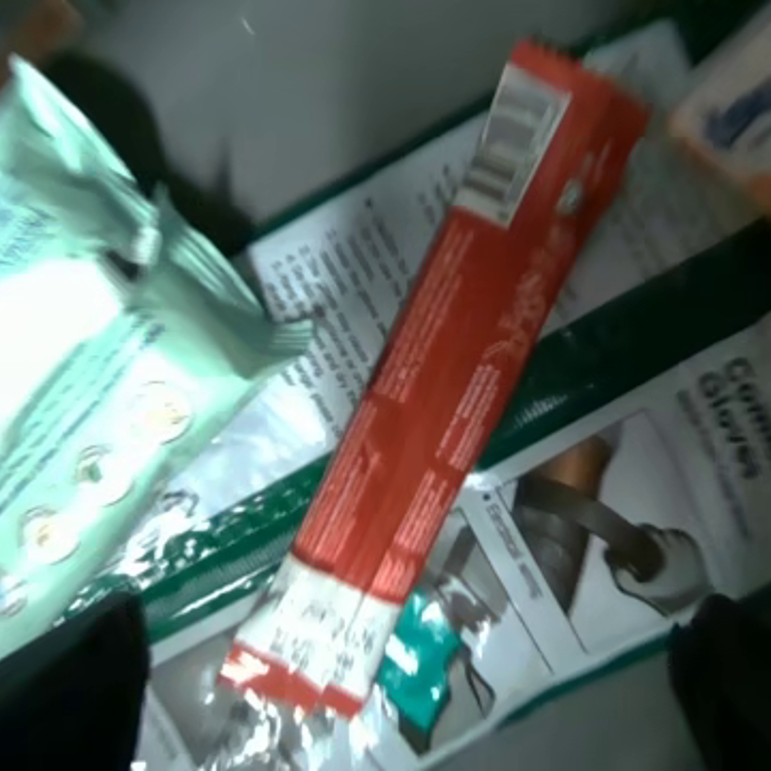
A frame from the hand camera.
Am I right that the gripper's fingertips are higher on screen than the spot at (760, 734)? Yes.
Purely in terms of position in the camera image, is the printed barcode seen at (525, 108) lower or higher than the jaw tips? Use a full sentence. The printed barcode seen at (525, 108) is higher in the camera image.
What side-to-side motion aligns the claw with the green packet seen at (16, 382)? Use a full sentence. The left-right offset of the green packet seen at (16, 382) with respect to the end effector is 7.9cm to the left.
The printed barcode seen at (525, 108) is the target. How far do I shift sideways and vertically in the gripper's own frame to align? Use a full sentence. To line the gripper up with the printed barcode seen at (525, 108) in its own frame, it should move 2.5cm to the right and 6.0cm up.
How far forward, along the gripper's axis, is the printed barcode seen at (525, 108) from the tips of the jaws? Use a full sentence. Depth-wise, along the approach, the printed barcode seen at (525, 108) lies in front of the fingers by 8.7cm.
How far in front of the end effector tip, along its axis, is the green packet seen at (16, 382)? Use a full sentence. The green packet seen at (16, 382) lies ahead of the gripper tips, along the gripper axis, by 5.5cm.
